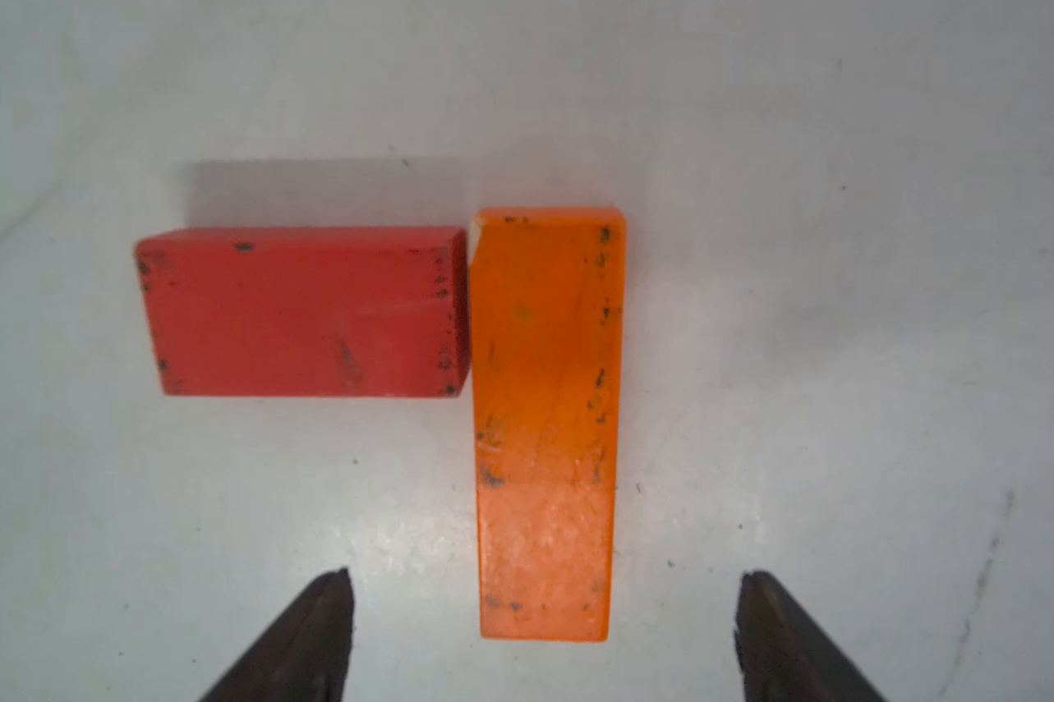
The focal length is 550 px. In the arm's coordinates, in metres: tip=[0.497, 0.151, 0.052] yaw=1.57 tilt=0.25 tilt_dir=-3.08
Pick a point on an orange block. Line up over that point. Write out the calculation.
Orange block: pixel (545, 426)
Where the gripper would land: (550, 542)
Error right in the image ≈ -0.002 m
Error up in the image ≈ 0.024 m
Image right, in the arm's axes = (cos(yaw), sin(yaw)) = (cos(1.57), sin(1.57)) = (0.001, 1.000)
Image up, in the arm's axes = (-sin(yaw), cos(yaw)) = (-1.000, 0.001)
Move = error right × image right + error up × image up = -0.002 × (0.001, 1.000) + 0.024 × (-1.000, 0.001) = (-0.024, -0.002) m
New position = tip + move = (0.497, 0.151) + (-0.024, -0.002) = (0.473, 0.149) m
Distance to move = √((-0.024)² + (-0.002)²) = 0.024 m
Already lined up (within 0.02 m)? 0.024 ≥ 0.02, so no
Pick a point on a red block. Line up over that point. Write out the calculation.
Red block: pixel (301, 311)
Where the gripper would land: (550, 542)
Error right in the image ≈ -0.047 m
Error up in the image ≈ 0.044 m
Image right, in the arm's axes = (cos(yaw), sin(yaw)) = (cos(1.57), sin(1.57)) = (0.001, 1.000)
Image up, in the arm's axes = (-sin(yaw), cos(yaw)) = (-1.000, 0.001)
Move = error right × image right + error up × image up = -0.047 × (0.001, 1.000) + 0.044 × (-1.000, 0.001) = (-0.044, -0.047) m
New position = tip + move = (0.497, 0.151) + (-0.044, -0.047) = (0.453, 0.104) m
Distance to move = √((-0.044)² + (-0.047)²) = 0.064 m
Already lined up (within 0.02 m)? 0.064 ≥ 0.02, so no
